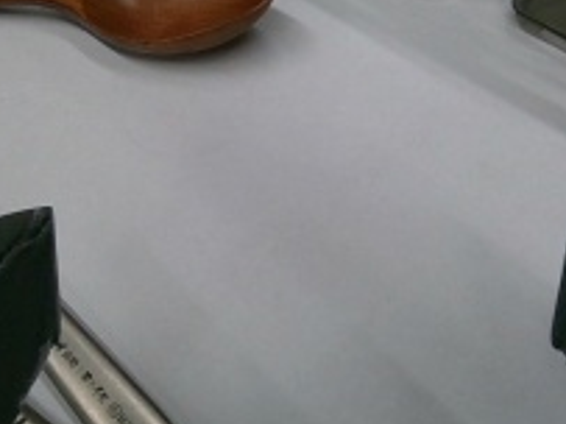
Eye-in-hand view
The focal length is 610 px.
Q: Please tell me the depth of pixel 6,65 as seen from the camera. Measure in centimetres. Reply in plain English.
A: Roughly 19.3 cm.
Q: Please tell me the depth of pixel 483,319 as seen from the camera. Measure in centimetres. Reply in plain English.
A: Roughly 13.5 cm.
Q: Please tell me the depth of pixel 302,210 as seen from the camera. Measure in centimetres. Reply in plain English.
A: Roughly 15.4 cm.
Q: Please tell me the depth of pixel 285,380 as seen from the camera. Measure in centimetres. Reply in plain English.
A: Roughly 12.8 cm.
Q: Please tell me the depth of pixel 140,361 as seen from the camera. Measure in centimetres. Reply in plain English.
A: Roughly 13.1 cm.
Q: Please tell me the depth of pixel 177,260 as seen from the camera. Measure in centimetres. Reply in plain English.
A: Roughly 14.6 cm.
